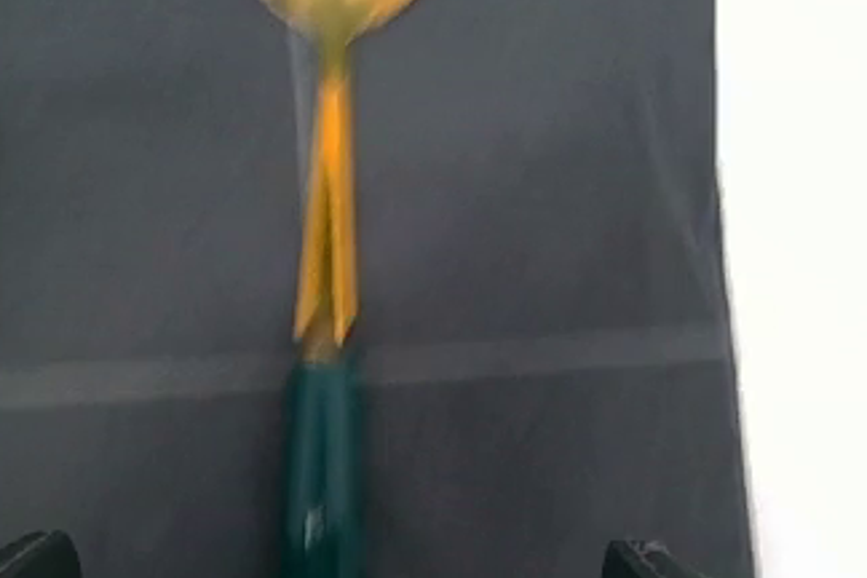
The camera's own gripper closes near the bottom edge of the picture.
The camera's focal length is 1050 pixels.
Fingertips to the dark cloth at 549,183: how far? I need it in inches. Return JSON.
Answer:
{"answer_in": 3}
